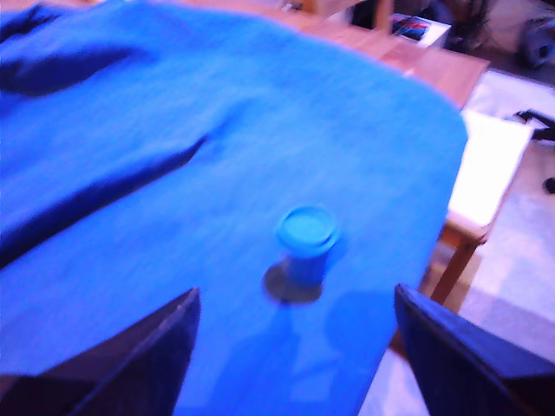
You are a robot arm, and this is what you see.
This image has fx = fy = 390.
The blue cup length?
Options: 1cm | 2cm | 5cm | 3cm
5cm
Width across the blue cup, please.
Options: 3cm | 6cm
3cm
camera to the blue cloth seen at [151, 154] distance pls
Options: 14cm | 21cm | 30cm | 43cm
30cm
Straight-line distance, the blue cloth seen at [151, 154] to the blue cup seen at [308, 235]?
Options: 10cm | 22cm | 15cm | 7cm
15cm
